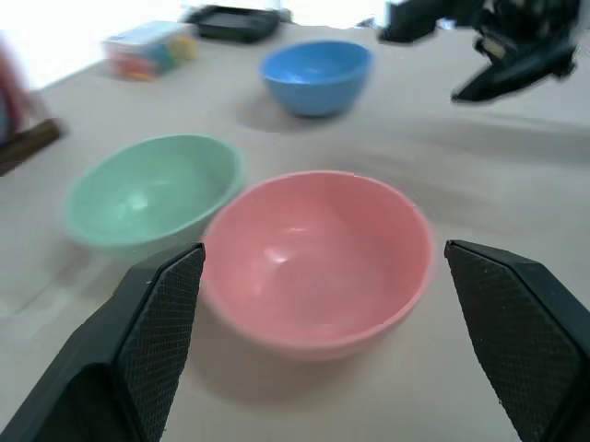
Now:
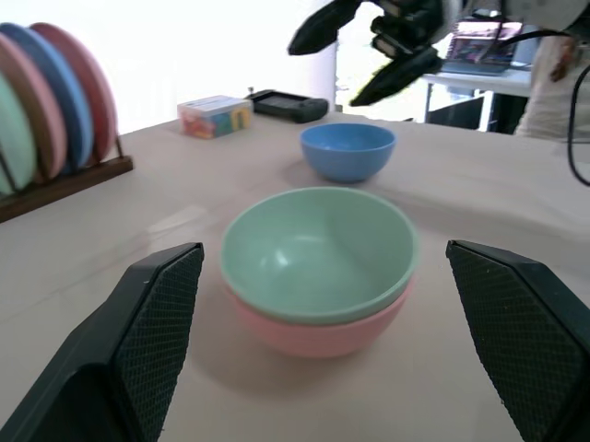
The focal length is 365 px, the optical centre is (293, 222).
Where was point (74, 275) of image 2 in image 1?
[20, 290]
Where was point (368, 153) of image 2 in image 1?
[344, 81]
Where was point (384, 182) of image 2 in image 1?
[364, 112]
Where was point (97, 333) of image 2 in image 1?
on the gripper
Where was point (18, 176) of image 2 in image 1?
out of view
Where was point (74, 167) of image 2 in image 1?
out of view
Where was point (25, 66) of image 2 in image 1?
out of view
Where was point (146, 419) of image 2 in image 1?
on the gripper
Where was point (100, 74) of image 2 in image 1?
out of view
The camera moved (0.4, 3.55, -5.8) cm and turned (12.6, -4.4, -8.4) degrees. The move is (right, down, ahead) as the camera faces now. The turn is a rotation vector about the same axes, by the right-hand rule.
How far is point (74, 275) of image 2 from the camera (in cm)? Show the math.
Same point in image 1: (20, 290)
Lens distortion: small
With the camera's turn undone = (20, 290) rotated by (-12.6, 4.4, 8.4) degrees = (36, 331)
Parallax in y = 331 - 275 = 56 px
Pixels from centre = 331 - 222 = 109 px
Depth = (focal length · move down - pixels from centre · move ahead) / parallax = (365 · 3.55 - 109 · (-5.8)) / 56 = (1295.75 - (-632.2)) / 56 = 1927.95 / 56 = 34.4 cm
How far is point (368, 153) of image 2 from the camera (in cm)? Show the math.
Same point in image 1: (344, 81)
Lens distortion: small
With the camera's turn undone = (344, 81) rotated by (-12.6, 4.4, 8.4) degrees = (383, 176)
Parallax in y = 176 - 153 = 23 px
Pixels from centre = 176 - 222 = -46 px
Depth = (focal length · move down - pixels from centre · move ahead) / parallax = (365 · 3.55 - (-46) · (-5.8)) / 23 = (1295.75 - 266.8) / 23 = 1028.95 / 23 = 44.7 cm
